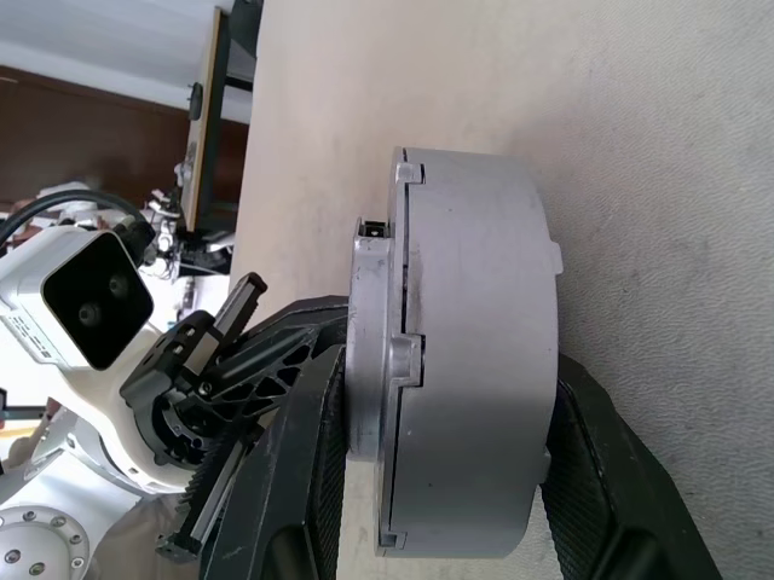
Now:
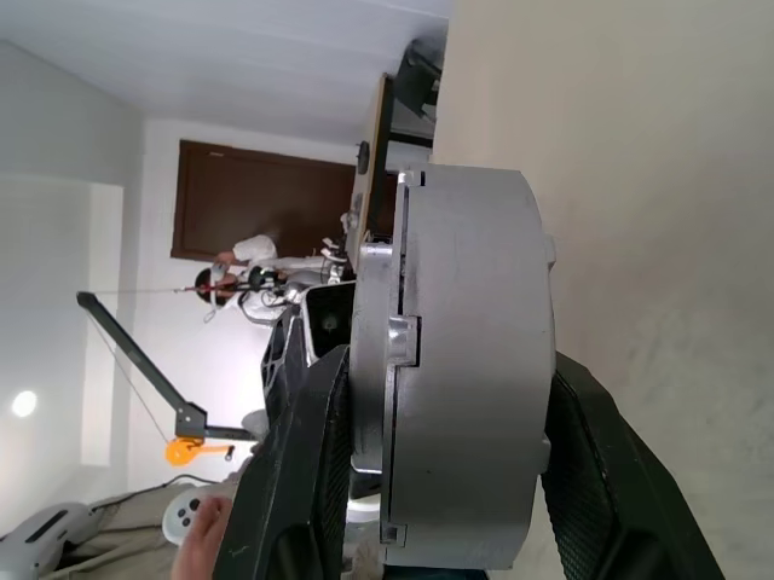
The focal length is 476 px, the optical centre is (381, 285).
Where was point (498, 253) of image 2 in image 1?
moved
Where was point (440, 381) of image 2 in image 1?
moved
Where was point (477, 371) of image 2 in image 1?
moved
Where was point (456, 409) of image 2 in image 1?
moved
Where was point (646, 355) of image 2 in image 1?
hidden
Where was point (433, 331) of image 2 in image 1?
moved
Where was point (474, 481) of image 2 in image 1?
on the gripper
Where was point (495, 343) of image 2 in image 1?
moved
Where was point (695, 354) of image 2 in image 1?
hidden
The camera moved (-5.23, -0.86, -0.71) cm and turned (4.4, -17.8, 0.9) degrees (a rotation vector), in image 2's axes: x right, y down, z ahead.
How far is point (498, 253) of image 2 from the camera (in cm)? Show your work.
Match in image 1: it moved, so can't triangulate
Depth by eye: about 7.9 cm
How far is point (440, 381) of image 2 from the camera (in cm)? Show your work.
Match in image 1: it moved, so can't triangulate
Depth by eye: about 7.2 cm
